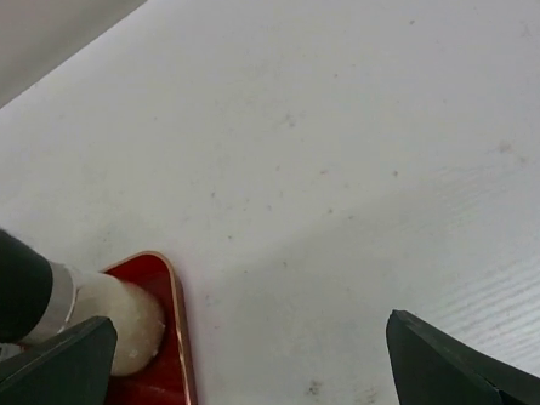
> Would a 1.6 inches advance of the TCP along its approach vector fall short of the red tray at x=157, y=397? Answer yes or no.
Yes.
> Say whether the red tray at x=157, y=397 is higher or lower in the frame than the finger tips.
Lower.
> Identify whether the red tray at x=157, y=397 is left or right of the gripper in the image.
left
